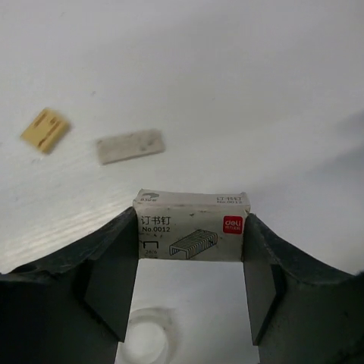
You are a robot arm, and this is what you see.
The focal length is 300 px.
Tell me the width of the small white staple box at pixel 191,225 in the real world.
30 millimeters.
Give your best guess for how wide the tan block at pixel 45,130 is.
25 millimeters.
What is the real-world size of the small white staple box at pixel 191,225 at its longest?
46 millimeters.
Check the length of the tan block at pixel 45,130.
35 millimeters.
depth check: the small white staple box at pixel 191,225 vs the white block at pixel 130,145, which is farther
The white block.
